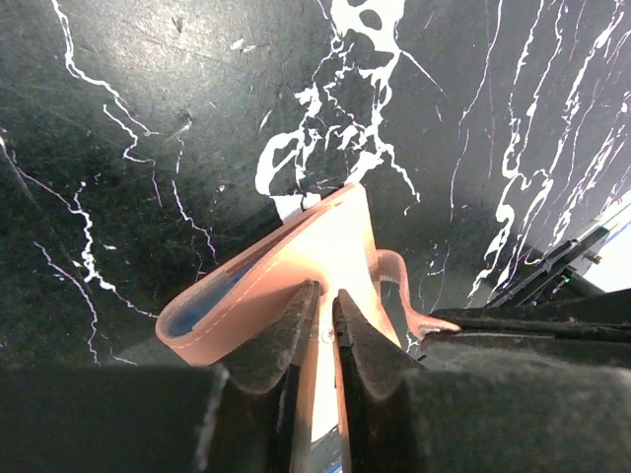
farther one between the spot at pixel (101, 62) and the spot at pixel (417, 132): spot at pixel (417, 132)
camera depth of the spot at pixel (511, 257) (centimetres): 31
depth of the spot at pixel (439, 83) (centimetres): 15
the spot at pixel (101, 62) → the spot at pixel (11, 164) length (centimetres): 3
farthest of the spot at pixel (605, 346) and the spot at pixel (166, 151): spot at pixel (605, 346)
viewer distance to the spot at pixel (11, 164) (centimetres): 9
straight-line distance the spot at pixel (166, 151) to the spot at pixel (605, 346) (centimetres): 14
spatial distance the spot at pixel (439, 83) to the spot at pixel (417, 132) (centimetres): 2
